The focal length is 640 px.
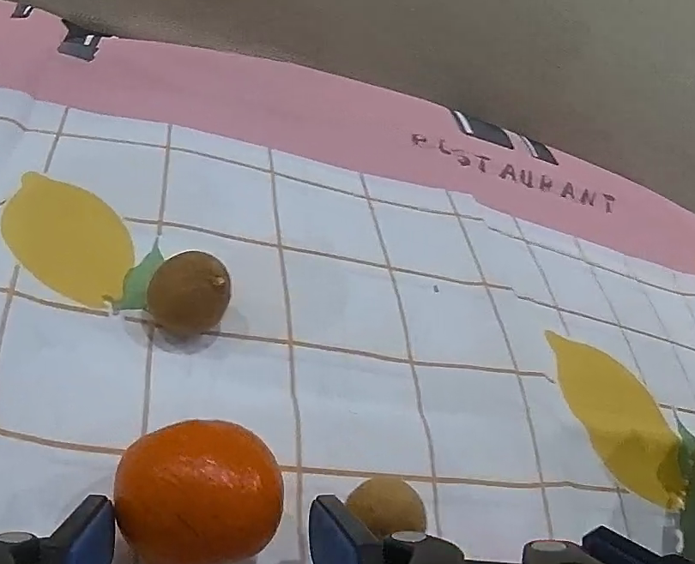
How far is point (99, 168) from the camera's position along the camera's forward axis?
24.4cm

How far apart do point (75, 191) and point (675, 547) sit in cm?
29.1

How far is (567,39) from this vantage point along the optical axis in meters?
0.439

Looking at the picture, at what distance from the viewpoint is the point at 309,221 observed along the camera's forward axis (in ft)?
0.899

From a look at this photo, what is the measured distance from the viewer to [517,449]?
0.230 meters

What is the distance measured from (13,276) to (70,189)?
5.1 centimetres

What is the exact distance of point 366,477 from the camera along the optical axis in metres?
0.197

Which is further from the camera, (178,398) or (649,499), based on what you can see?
(649,499)

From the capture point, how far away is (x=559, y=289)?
0.321 metres

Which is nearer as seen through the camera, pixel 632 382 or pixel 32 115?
pixel 32 115

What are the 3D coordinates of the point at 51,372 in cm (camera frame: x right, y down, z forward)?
(-8.8, 2.6, 17.5)

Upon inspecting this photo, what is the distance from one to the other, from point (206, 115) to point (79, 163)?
7.7cm

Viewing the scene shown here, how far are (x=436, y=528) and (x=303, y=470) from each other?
49 mm

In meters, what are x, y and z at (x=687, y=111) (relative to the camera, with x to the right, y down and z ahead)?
(0.302, -0.153, 0.490)

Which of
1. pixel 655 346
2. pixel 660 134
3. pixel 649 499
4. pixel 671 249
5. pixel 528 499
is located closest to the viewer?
pixel 528 499

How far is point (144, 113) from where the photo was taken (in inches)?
11.04

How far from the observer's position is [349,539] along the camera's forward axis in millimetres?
114

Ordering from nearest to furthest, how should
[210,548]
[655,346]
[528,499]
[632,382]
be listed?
[210,548] → [528,499] → [632,382] → [655,346]

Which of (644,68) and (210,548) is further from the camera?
(644,68)

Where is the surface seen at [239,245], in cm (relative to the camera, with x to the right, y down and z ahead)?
(-4.1, -1.4, 24.5)

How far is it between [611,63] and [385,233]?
0.298 meters

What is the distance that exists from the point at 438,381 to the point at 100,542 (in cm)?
14.8

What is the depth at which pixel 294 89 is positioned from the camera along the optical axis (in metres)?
0.357
